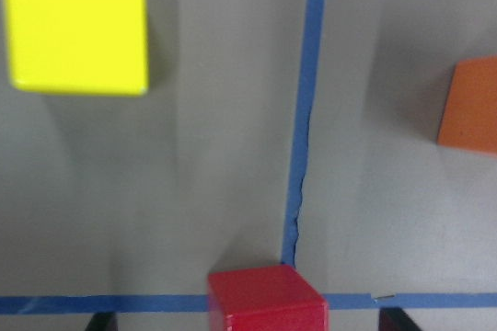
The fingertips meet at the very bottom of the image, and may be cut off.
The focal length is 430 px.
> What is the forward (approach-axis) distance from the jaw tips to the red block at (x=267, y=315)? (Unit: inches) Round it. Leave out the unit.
1
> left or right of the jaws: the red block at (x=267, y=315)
right
